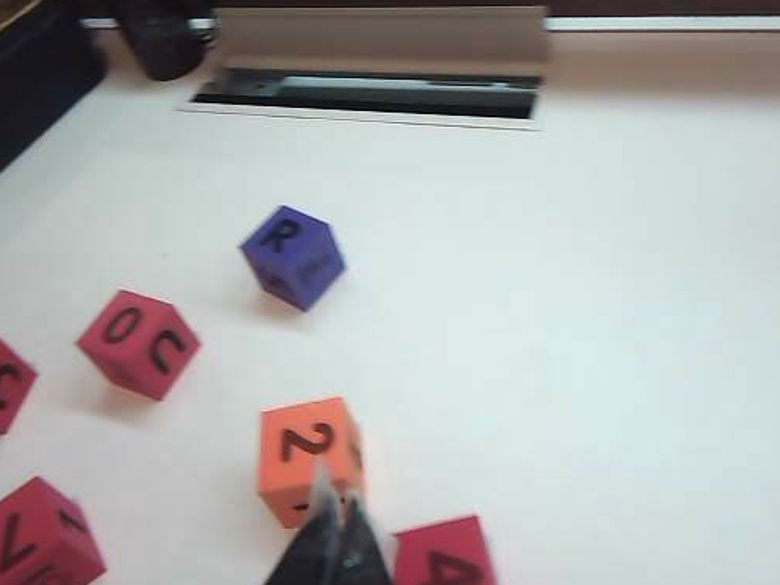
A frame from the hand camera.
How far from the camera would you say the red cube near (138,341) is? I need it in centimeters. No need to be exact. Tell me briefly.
Close to 48 centimetres.
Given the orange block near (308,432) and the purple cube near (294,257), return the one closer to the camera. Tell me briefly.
The closer one is the orange block.
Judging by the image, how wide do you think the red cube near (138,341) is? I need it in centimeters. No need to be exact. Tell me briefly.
Close to 7 centimetres.
